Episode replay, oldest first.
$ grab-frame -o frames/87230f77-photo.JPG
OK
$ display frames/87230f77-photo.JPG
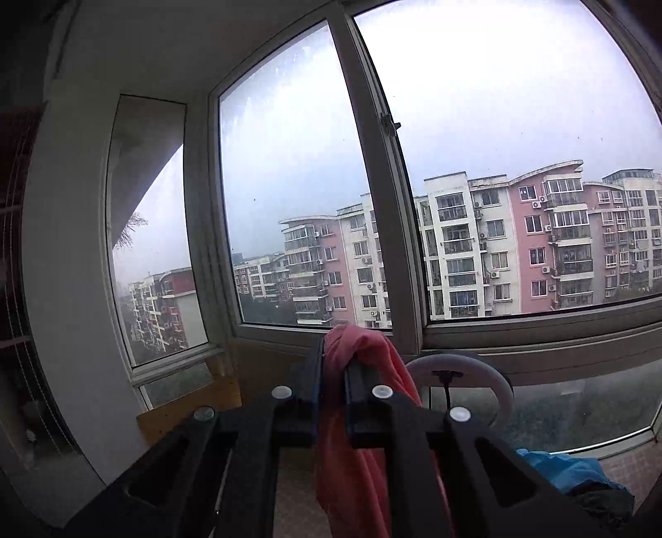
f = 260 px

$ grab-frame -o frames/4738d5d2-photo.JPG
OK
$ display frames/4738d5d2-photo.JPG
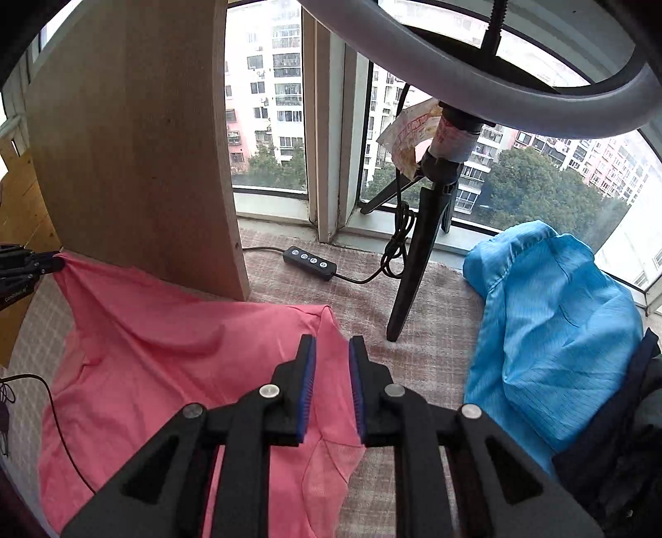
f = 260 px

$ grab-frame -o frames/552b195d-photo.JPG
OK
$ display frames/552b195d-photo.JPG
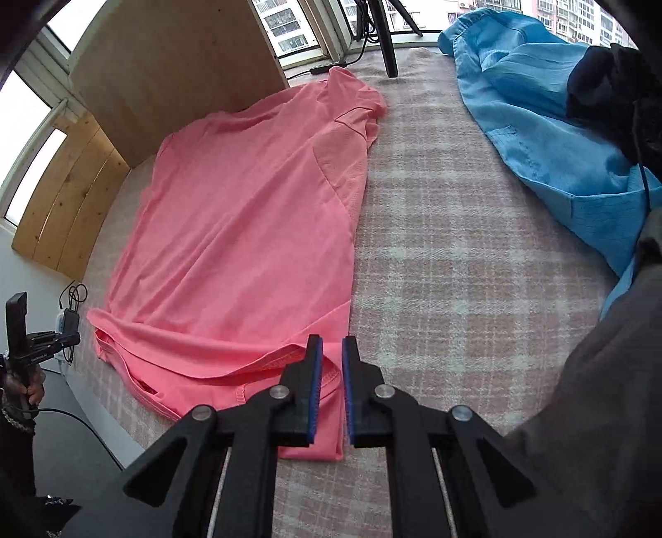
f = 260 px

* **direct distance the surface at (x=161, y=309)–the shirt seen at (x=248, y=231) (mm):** 133
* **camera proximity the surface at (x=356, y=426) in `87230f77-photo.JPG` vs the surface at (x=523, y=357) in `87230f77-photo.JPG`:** surface at (x=356, y=426) in `87230f77-photo.JPG`
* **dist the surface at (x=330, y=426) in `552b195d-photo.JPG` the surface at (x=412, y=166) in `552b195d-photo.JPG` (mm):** 225
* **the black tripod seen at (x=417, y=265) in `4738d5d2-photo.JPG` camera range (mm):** 183
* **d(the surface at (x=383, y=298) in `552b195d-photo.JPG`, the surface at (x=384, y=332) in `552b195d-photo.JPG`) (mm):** 24
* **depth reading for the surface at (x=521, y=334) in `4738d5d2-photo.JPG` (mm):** 203
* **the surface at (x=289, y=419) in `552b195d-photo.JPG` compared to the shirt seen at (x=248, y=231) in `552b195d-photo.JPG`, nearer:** surface at (x=289, y=419) in `552b195d-photo.JPG`
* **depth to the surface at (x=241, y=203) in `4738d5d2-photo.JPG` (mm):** 345
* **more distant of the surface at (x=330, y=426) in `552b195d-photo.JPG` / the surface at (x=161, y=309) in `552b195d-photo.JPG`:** surface at (x=161, y=309) in `552b195d-photo.JPG`
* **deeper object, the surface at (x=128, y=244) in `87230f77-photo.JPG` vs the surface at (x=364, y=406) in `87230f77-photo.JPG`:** surface at (x=128, y=244) in `87230f77-photo.JPG`
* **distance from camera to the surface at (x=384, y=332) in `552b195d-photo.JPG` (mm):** 171
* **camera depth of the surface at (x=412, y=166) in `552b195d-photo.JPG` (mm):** 211
